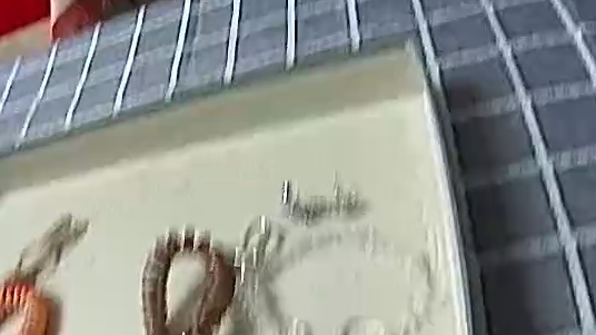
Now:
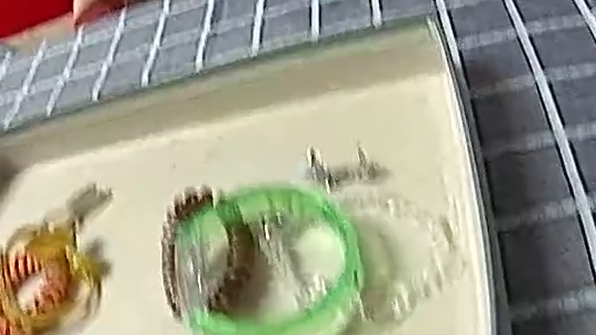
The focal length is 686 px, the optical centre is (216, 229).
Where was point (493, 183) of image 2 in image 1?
[474, 217]
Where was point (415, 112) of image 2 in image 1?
[394, 140]
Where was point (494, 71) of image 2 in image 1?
[476, 92]
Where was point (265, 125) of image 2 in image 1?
[240, 152]
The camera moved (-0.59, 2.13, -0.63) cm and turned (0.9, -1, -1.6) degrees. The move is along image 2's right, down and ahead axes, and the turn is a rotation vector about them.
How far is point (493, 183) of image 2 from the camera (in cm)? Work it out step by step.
Match in image 1: (474, 217)
Lens distortion: too large to triangulate
Depth ≈ 27.0 cm
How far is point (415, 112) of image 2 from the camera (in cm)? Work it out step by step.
Match in image 1: (394, 140)
Lens distortion: too large to triangulate
Depth ≈ 31.7 cm
